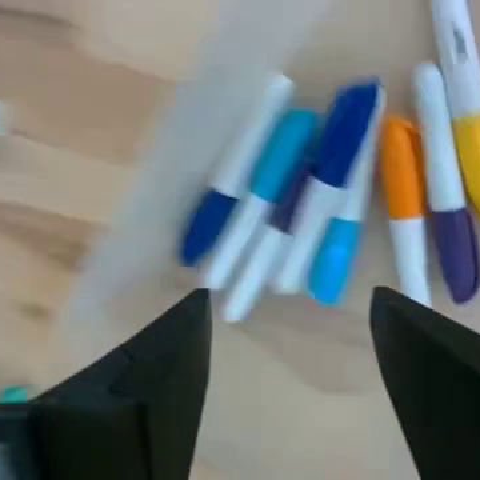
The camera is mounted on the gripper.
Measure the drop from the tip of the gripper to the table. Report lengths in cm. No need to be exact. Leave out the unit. 8
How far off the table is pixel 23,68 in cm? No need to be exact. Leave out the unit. 0
